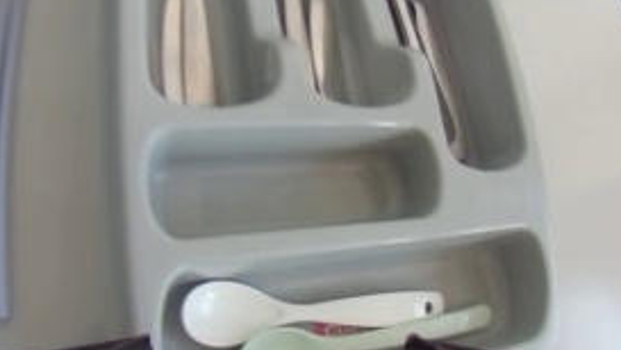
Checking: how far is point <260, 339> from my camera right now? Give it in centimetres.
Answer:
roughly 20.8 centimetres
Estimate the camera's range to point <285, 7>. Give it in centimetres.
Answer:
roughly 26.9 centimetres
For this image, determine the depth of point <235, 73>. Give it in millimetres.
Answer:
roughly 248 millimetres
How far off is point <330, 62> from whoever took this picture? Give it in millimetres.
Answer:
roughly 273 millimetres
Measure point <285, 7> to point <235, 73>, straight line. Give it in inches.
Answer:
roughly 2.0 inches
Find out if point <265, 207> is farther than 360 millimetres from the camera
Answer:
no
